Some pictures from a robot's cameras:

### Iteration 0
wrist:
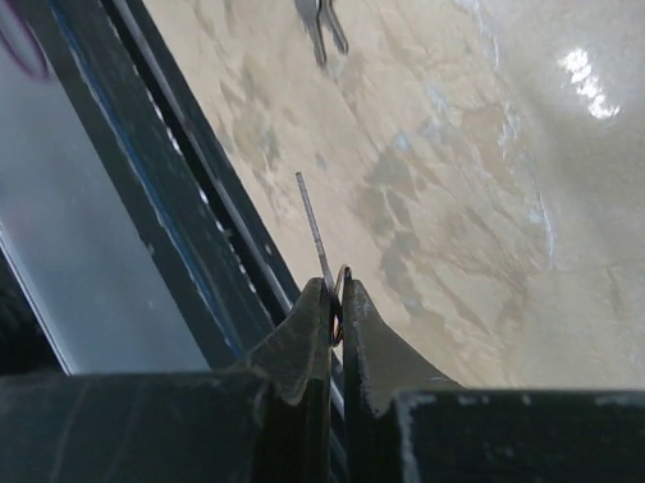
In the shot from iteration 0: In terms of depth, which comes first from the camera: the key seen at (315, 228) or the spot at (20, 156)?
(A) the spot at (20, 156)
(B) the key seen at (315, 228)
B

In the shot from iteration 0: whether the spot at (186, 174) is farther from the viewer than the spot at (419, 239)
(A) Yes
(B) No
A


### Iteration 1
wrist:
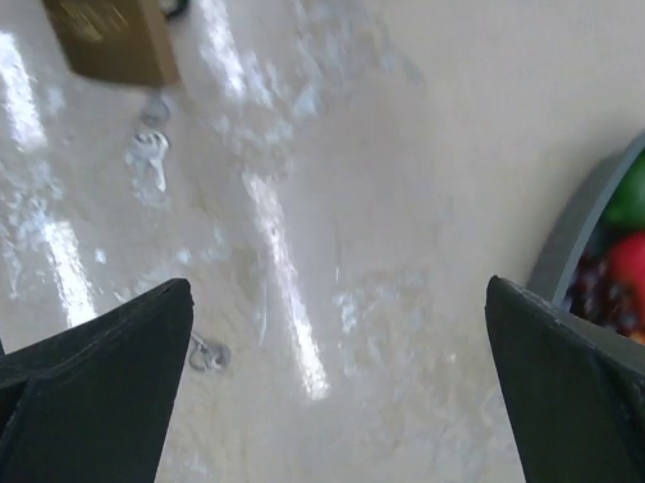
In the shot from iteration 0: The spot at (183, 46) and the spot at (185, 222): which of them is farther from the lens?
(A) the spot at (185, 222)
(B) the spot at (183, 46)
A

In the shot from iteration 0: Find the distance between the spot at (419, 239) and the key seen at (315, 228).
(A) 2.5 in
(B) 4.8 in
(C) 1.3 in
A

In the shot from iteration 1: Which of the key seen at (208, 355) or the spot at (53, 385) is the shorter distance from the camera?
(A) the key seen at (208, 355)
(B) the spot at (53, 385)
B

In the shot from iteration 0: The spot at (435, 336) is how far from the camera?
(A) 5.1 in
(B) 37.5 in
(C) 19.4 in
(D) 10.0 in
D

